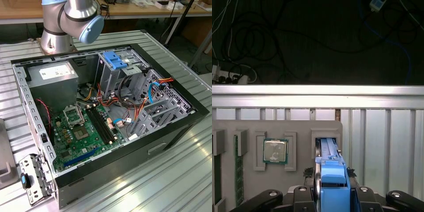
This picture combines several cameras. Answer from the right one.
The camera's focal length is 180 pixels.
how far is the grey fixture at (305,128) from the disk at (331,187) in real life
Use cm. 15.1 centimetres
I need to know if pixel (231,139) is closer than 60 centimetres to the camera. yes
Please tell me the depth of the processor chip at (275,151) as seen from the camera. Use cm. 25.8 centimetres
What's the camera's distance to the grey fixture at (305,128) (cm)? 27.0 centimetres
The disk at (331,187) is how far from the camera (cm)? 12.4 centimetres
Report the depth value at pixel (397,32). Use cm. 109.6 centimetres
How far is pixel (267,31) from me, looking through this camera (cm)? 108.9 centimetres
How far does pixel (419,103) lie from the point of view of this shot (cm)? 27.8 centimetres
